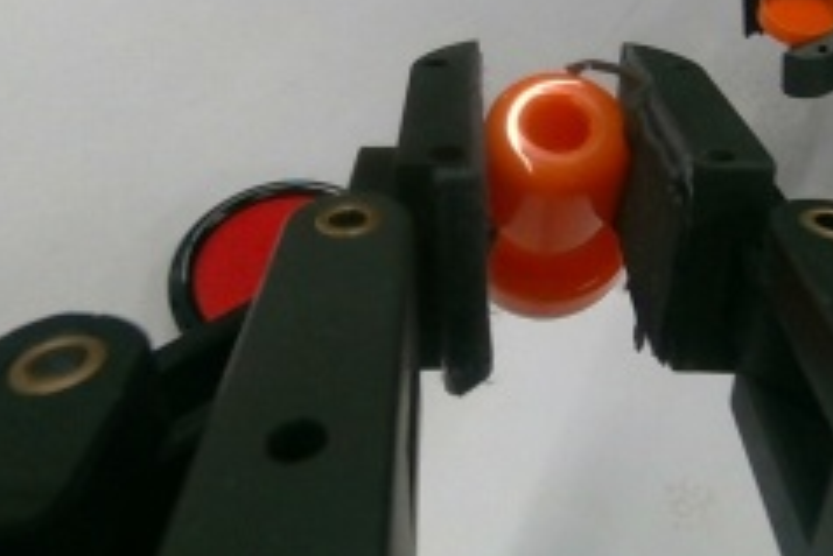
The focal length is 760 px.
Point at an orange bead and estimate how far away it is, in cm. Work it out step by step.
Pixel: (554, 124)
Opposite edges: (558, 75), (558, 312)
Apparent size = 312 − 75 = 237 px
Physical size ≈ 3.2 cm
Distance from the camera = focal length × physical size / apparent size = 760 × 3.2 / 237 = 10.3 cm
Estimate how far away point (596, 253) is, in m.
0.101
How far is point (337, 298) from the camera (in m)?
0.062
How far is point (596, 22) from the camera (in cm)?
34.4
